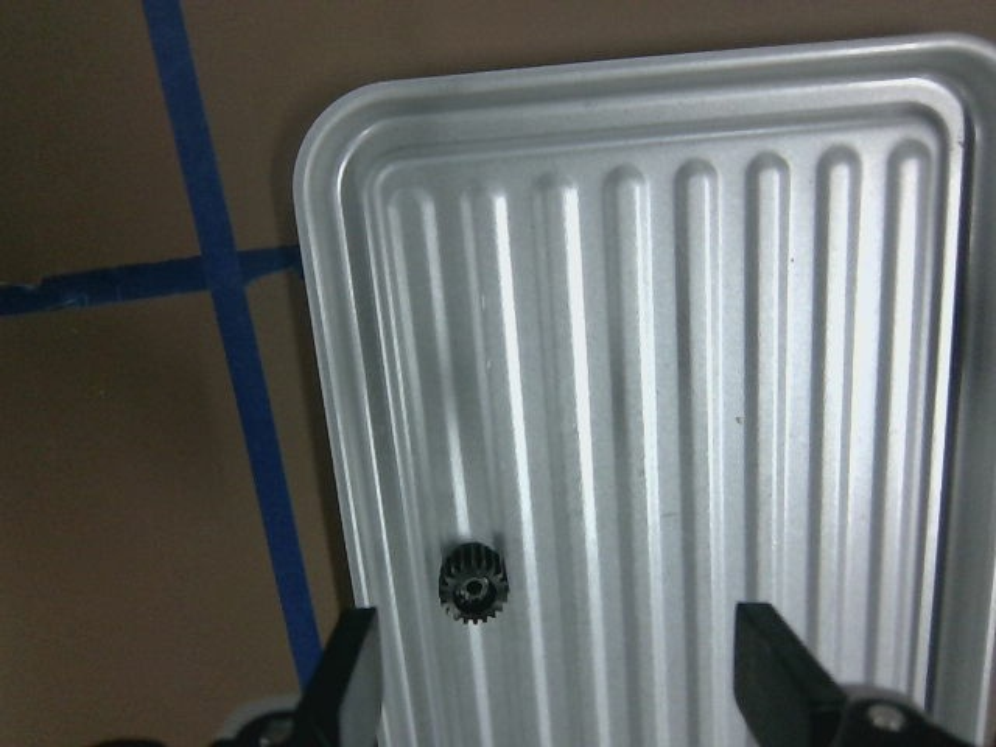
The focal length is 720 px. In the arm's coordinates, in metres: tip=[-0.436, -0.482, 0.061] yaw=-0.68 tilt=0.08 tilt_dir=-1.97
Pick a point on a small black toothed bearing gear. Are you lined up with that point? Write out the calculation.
Small black toothed bearing gear: at (472, 575)
Going straight down, the gripper lands at: (533, 514)
Offset right in the picture ≈ -0.019 m
Offset up in the picture ≈ -0.014 m
Picture right, in the arm's axes = (cos(yaw), sin(yaw)) = (cos(-0.68), sin(-0.68)) = (0.778, -0.629)
Picture up, in the arm's axes = (-sin(yaw), cos(yaw)) = (0.629, 0.778)
Move = offset right × picture right + offset up × picture up = -0.019 × (0.778, -0.629) + (-0.014) × (0.629, 0.778) = (-0.024, 0.001) m
New position = tip + move = (-0.436, -0.482) + (-0.024, 0.001) = (-0.460, -0.481) m
Distance to move = √((-0.024)² + 0.001²) = 0.024 m
Lined up (within 0.02 m)? 0.024 ≥ 0.02, so no
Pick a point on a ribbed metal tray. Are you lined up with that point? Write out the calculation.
Ribbed metal tray: at (638, 304)
Going straight down, the gripper lands at: (533, 514)
Offset right in the picture ≈ 0.031 m
Offset up in the picture ≈ 0.066 m
Picture right, in the arm's axes = (cos(yaw), sin(yaw)) = (cos(-0.68), sin(-0.68)) = (0.778, -0.629)
Picture up, in the arm's axes = (-sin(yaw), cos(yaw)) = (0.629, 0.778)
Move = offset right × picture right + offset up × picture up = 0.031 × (0.778, -0.629) + 0.066 × (0.629, 0.778) = (0.066, 0.032) m
New position = tip + move = (-0.436, -0.482) + (0.066, 0.032) = (-0.370, -0.450) m
Distance to move = √(0.066² + 0.032²) = 0.073 m
Lined up (within 0.02 m)? 0.073 ≥ 0.02, so no
